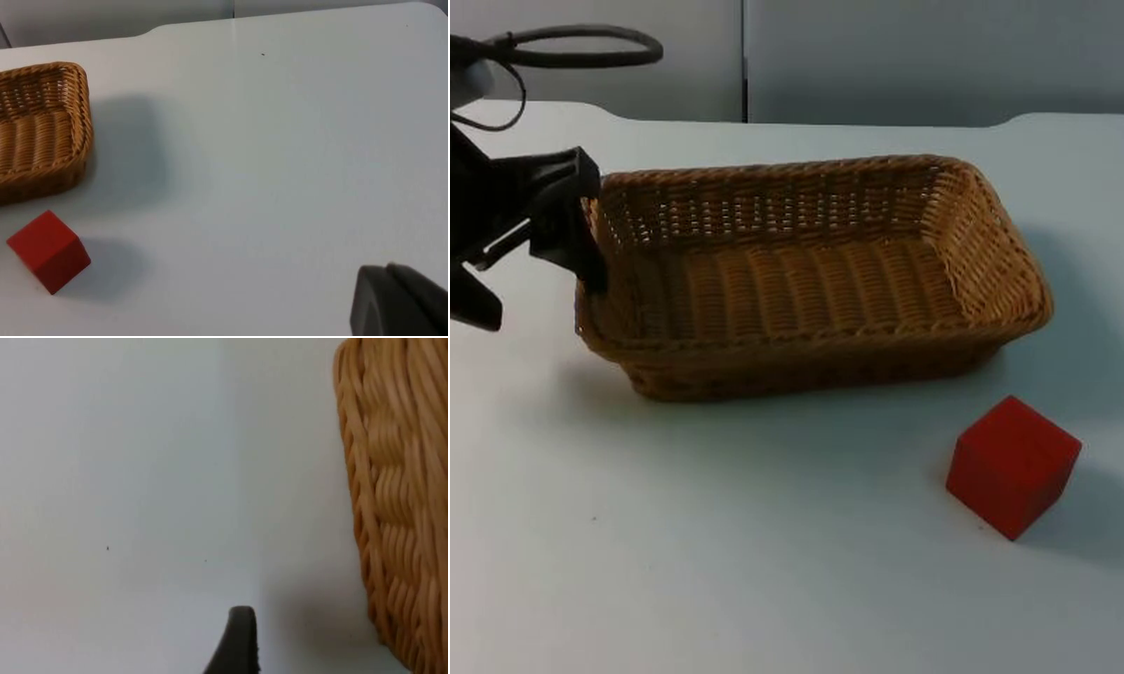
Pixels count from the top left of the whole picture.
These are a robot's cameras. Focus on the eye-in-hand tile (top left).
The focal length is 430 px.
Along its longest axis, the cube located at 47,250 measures 0.07m.
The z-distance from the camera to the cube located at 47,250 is 0.39m.
